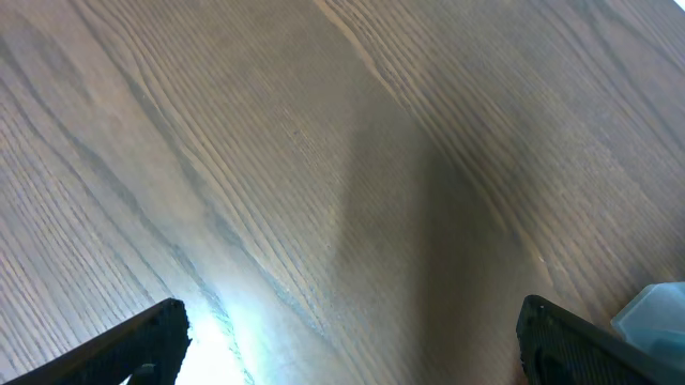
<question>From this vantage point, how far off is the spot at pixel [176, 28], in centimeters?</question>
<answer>It's about 32.5 centimeters away.</answer>
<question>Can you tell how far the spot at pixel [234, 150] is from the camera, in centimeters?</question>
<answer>30.6 centimeters or so.</answer>
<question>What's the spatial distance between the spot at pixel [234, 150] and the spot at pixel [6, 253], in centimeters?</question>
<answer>roughly 19.0 centimeters</answer>
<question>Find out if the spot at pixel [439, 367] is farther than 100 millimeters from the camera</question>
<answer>Yep.</answer>
